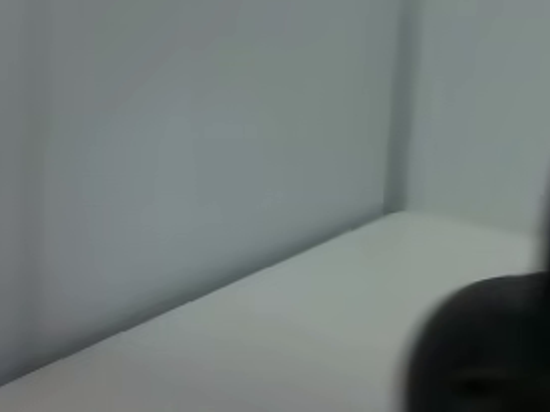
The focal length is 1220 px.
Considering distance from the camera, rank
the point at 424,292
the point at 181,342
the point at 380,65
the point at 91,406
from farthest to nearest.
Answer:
the point at 380,65 → the point at 424,292 → the point at 181,342 → the point at 91,406

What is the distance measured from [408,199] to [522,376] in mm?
487

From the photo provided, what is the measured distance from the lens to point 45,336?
0.600 metres

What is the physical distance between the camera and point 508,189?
0.887 meters

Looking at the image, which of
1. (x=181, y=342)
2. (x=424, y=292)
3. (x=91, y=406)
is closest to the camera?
(x=91, y=406)

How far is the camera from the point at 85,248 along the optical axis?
61.1cm

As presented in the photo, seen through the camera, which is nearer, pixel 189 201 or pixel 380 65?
pixel 189 201

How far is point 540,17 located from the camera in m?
0.841

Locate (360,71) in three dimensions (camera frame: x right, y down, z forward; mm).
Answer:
(58, -92, 834)

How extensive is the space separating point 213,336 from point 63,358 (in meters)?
0.083

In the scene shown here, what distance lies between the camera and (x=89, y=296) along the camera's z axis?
2.046ft

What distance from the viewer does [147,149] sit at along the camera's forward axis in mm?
639

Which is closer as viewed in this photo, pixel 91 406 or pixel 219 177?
pixel 91 406

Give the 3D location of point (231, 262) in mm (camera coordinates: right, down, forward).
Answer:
(-26, 34, 738)

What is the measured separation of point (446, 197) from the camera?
91.1cm

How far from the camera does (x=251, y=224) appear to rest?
75.0 cm

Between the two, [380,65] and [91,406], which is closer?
[91,406]

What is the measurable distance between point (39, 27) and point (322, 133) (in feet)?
0.969

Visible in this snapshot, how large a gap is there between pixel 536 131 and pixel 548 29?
7.2 centimetres

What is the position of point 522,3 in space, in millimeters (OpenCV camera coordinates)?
(169, -139, 845)

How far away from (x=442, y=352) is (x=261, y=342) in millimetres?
191

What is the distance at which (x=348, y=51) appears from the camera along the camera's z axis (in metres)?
0.813

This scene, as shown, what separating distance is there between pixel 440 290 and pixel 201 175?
17.0cm
